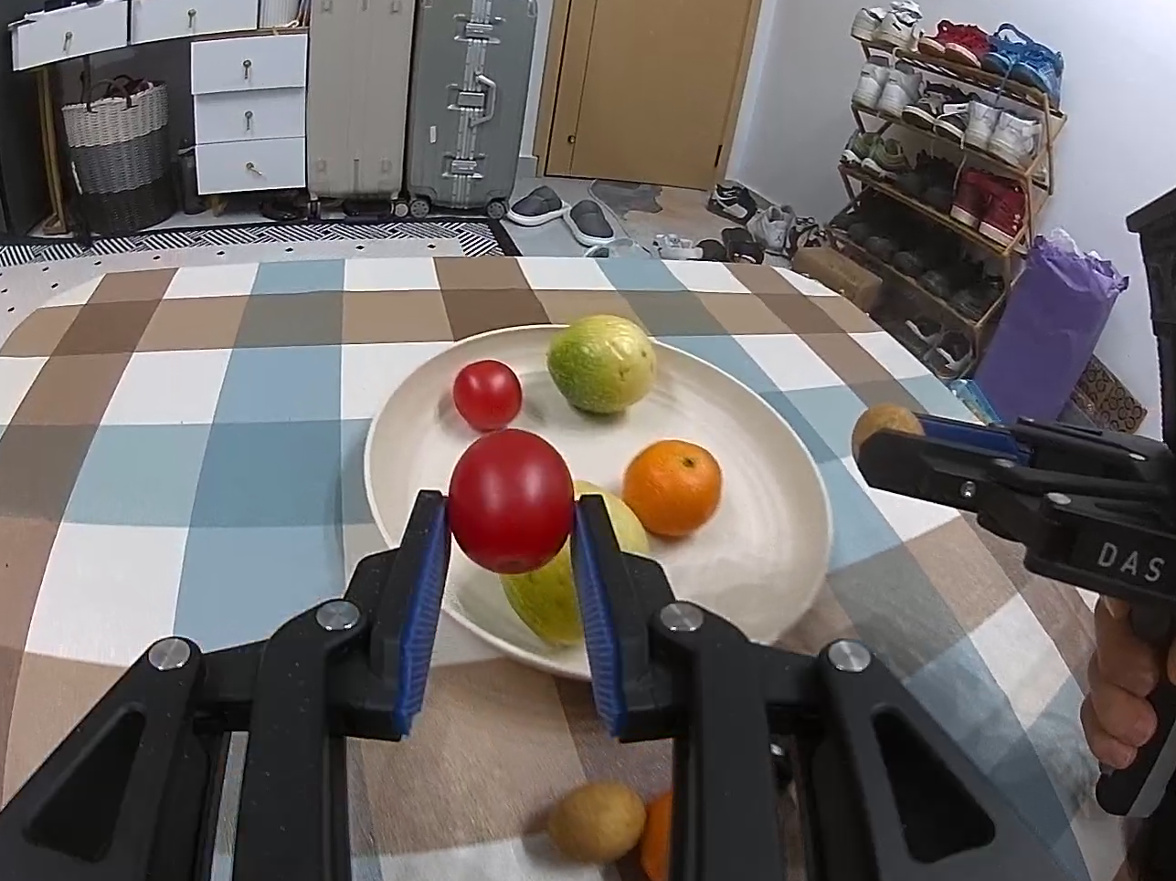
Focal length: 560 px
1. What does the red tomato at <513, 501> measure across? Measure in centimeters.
About 2.8 cm
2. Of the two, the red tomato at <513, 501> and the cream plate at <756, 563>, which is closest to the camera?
The red tomato
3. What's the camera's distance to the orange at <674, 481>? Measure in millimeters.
About 236 mm
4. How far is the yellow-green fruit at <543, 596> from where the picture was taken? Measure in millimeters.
About 180 mm
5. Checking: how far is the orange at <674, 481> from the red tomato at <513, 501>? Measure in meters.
About 0.142 m
